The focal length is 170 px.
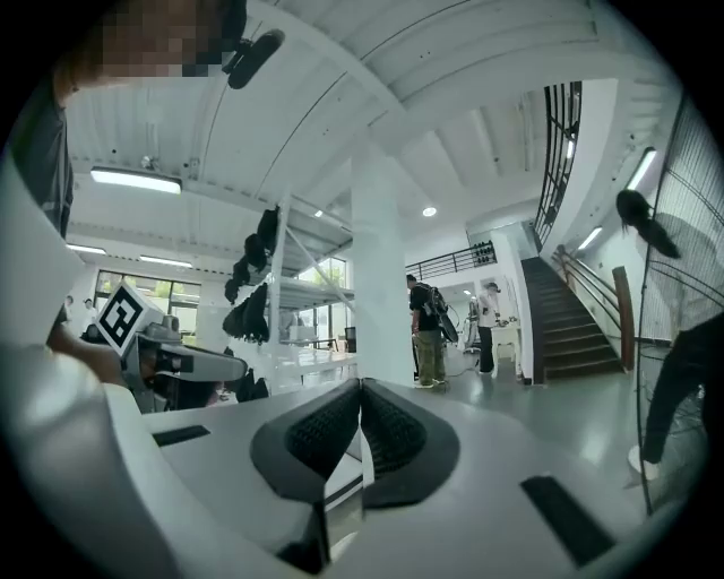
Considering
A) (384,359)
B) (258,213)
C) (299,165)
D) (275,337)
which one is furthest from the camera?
(258,213)

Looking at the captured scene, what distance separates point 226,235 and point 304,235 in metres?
2.482

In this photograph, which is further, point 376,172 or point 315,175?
point 315,175

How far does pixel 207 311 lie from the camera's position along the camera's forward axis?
3.458m

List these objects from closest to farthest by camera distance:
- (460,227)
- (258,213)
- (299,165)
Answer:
1. (299,165)
2. (258,213)
3. (460,227)

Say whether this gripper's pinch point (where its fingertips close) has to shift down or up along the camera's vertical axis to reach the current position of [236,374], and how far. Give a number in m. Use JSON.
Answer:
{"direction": "down", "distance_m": 0.048}

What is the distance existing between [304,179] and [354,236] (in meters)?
1.277

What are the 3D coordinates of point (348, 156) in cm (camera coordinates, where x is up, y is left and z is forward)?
(119.6, 11.9, 126.0)

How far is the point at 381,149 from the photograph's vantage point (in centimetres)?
117.2

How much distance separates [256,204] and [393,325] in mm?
2187

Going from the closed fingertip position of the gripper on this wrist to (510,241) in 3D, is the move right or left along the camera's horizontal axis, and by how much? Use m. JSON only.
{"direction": "right", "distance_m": 2.055}

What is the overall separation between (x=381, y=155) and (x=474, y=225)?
6.680 metres

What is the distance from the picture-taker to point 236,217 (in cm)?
208.9

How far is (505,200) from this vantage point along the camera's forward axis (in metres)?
4.701

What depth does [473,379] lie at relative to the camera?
7.330 ft

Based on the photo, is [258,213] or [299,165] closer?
[299,165]

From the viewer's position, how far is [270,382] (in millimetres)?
592

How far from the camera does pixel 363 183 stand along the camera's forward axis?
41.23 inches

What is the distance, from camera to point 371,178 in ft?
3.292

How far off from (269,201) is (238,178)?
51.9cm

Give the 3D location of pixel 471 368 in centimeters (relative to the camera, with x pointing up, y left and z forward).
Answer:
(-151.2, -215.5, 286.7)

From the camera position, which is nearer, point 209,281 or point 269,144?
point 269,144

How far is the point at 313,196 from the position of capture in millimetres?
1680

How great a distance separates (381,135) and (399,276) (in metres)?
1.169

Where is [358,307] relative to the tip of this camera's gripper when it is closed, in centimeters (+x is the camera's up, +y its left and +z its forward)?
(-3.1, 1.8, 83.4)

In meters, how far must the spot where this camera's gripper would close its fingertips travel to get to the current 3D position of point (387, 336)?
0.741

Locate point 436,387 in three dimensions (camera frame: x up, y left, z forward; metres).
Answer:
(-1.371, -1.056, 2.140)
